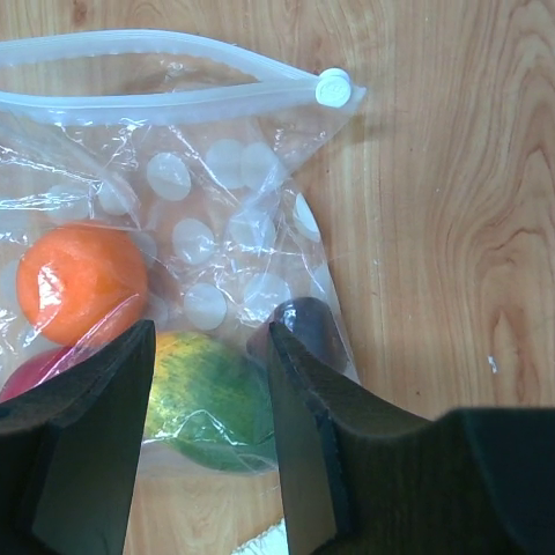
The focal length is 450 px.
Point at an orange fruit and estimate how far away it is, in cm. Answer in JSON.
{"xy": [82, 278], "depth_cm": 24.8}
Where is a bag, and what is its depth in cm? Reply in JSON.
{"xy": [105, 170], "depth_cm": 30.1}
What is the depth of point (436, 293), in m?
0.24
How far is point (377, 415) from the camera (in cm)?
7.4
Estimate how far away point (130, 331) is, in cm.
13.5
